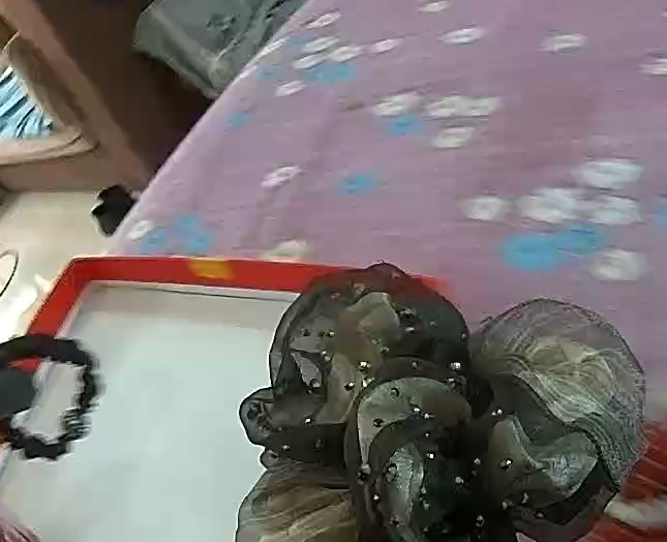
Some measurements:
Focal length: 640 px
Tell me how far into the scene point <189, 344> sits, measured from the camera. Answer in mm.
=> Around 336 mm.
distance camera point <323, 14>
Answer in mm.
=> Around 563 mm.
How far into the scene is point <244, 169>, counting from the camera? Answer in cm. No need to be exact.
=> Around 44 cm.
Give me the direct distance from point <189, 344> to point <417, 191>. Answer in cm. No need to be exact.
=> Around 15 cm.
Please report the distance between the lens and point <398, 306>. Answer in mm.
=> Around 126 mm.
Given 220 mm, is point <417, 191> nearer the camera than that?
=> No.
